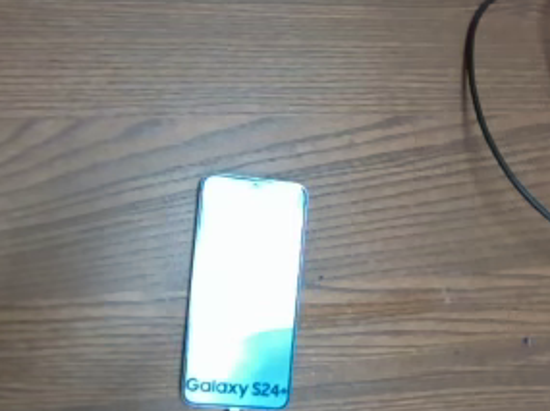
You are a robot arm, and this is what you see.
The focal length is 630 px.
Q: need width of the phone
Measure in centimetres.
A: 7.7 centimeters
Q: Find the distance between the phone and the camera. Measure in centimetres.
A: 43.6 centimeters
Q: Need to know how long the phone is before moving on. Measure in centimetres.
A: 15.8 centimeters
